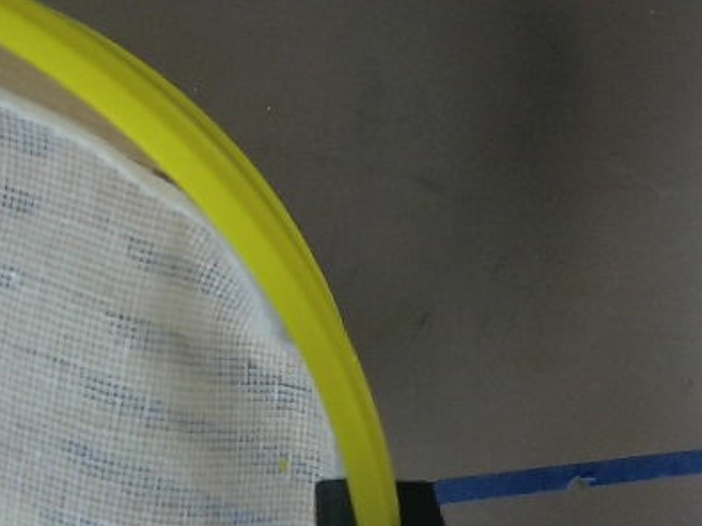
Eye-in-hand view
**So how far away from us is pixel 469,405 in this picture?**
0.301m.

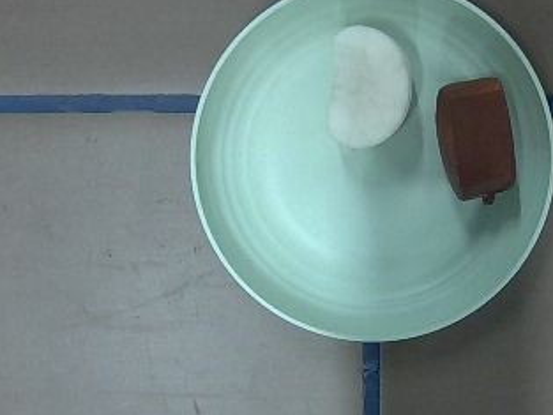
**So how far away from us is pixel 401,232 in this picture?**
0.473m.

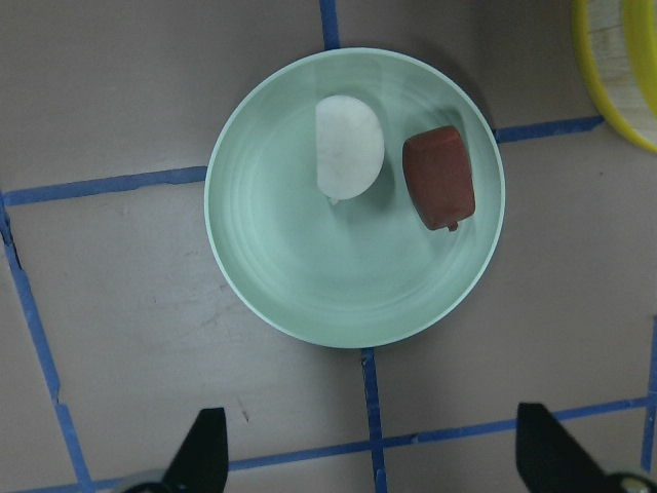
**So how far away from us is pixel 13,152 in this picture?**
0.313m.

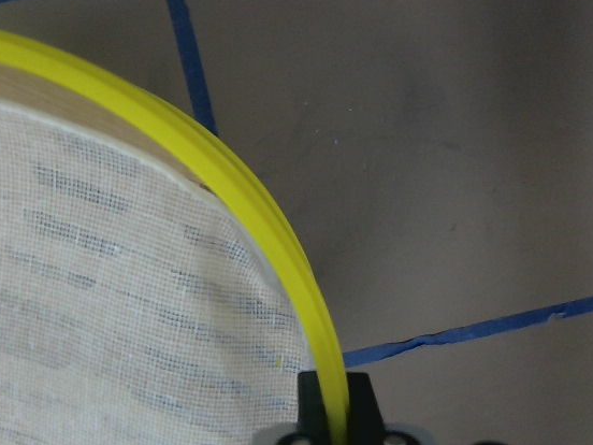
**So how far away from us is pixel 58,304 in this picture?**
0.174m.

